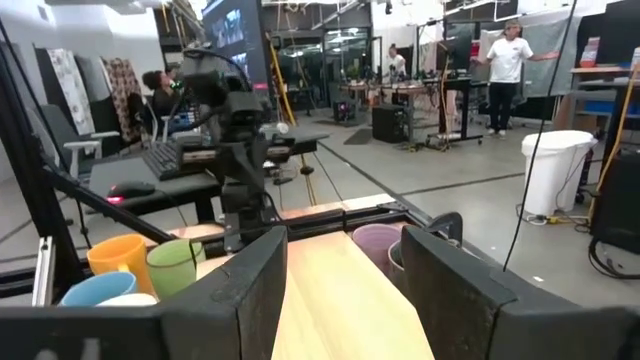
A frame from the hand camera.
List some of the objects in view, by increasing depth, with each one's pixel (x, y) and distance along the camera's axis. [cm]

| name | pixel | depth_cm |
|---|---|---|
| blue cup | [97, 289] | 47.1 |
| green cup | [171, 265] | 48.2 |
| purple cup | [375, 240] | 53.3 |
| orange mug | [124, 253] | 58.6 |
| black computer mouse | [126, 190] | 90.1 |
| large black monitor | [234, 29] | 114.2 |
| white trash bin | [560, 155] | 230.9 |
| gray office chair | [74, 145] | 274.1 |
| large black monitor | [457, 44] | 449.5 |

